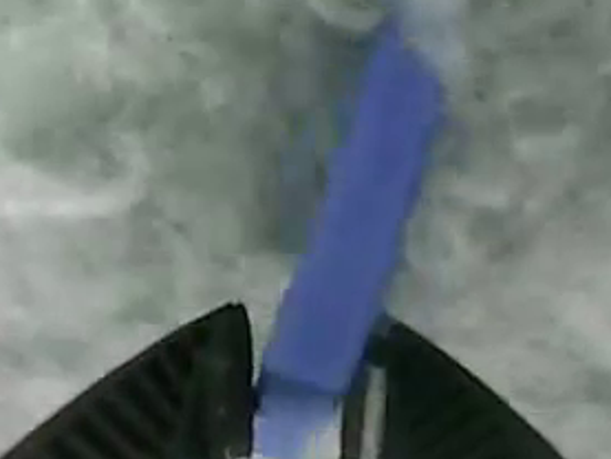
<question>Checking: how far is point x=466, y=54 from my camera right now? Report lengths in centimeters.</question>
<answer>~11.8 centimeters</answer>
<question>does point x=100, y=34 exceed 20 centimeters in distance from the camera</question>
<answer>No</answer>
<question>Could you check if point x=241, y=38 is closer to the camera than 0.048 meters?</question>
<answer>No</answer>
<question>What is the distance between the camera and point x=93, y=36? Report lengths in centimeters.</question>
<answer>~12.0 centimeters</answer>
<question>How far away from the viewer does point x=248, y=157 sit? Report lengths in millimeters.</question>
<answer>~127 millimeters</answer>
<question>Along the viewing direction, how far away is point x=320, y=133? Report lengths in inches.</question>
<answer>~4.9 inches</answer>
